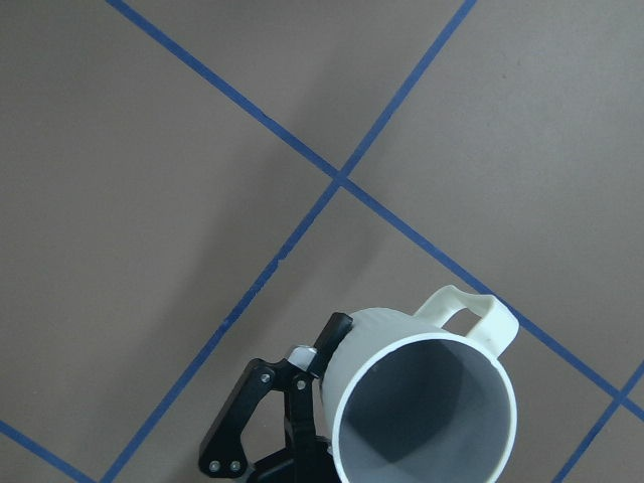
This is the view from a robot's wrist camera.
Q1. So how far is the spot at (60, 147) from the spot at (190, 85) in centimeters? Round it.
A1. 14 cm

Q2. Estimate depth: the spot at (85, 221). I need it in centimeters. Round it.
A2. 45 cm

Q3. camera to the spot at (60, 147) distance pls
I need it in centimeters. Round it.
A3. 44 cm

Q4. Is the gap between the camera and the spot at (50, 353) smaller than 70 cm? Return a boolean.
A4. true

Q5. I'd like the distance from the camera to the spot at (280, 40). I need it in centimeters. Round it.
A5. 46 cm

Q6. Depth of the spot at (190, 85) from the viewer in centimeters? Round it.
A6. 45 cm

